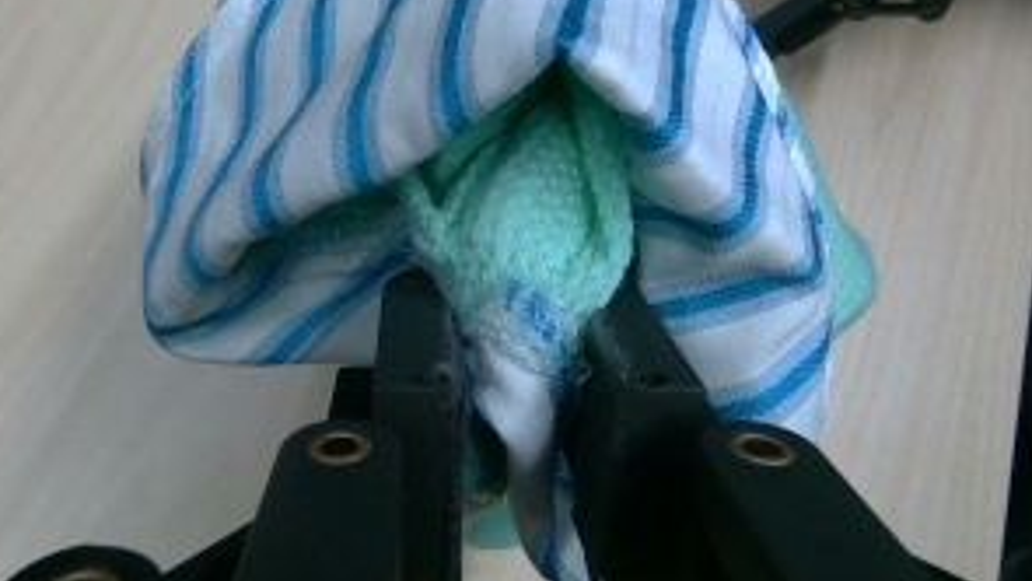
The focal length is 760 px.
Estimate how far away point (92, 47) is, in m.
0.280
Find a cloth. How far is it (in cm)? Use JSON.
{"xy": [477, 99], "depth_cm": 8.2}
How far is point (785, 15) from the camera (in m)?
0.267
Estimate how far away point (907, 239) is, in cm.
28.0
